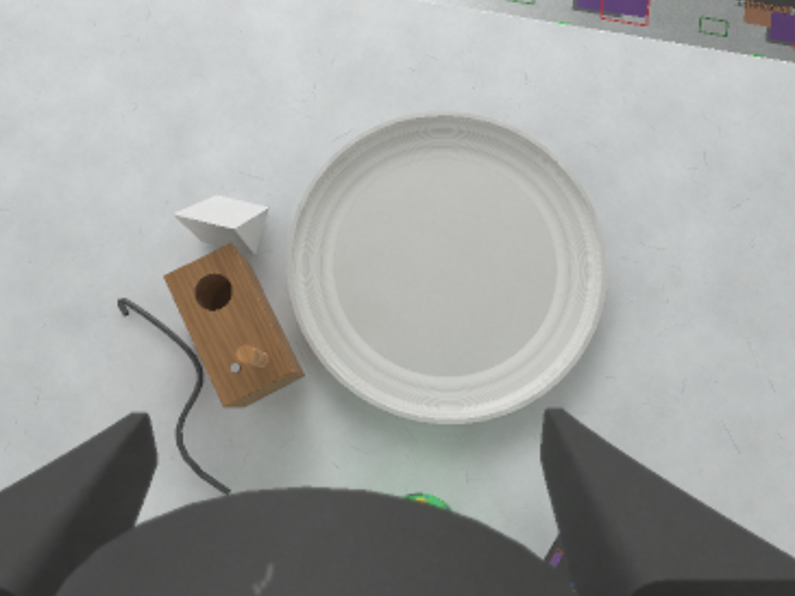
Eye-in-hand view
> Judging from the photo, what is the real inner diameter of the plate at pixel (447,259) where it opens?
25 centimeters
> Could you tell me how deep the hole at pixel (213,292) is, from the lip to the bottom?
5 centimeters
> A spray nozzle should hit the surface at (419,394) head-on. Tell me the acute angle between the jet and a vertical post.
18°
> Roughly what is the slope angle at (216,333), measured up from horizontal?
0°
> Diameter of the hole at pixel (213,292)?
3 centimeters
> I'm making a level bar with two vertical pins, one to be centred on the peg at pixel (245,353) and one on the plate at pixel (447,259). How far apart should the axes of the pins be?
16 centimeters
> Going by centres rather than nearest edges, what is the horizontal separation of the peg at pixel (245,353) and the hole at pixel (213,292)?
6 centimeters
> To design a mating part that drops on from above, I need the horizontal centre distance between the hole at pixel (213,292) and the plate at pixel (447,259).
18 centimeters
